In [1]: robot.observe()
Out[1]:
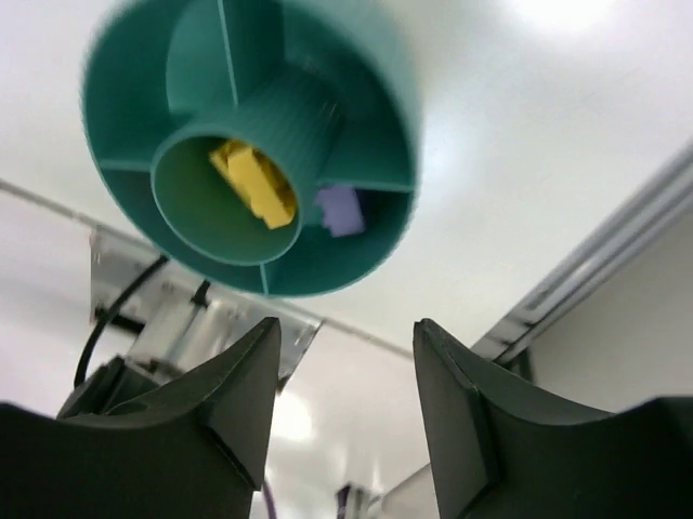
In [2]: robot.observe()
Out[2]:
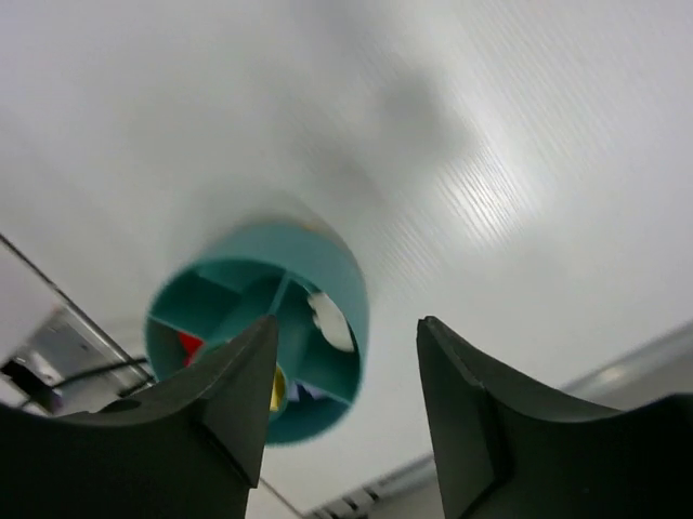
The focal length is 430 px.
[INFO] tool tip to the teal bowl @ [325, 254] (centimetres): 16
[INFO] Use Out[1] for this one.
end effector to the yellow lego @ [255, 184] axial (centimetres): 4
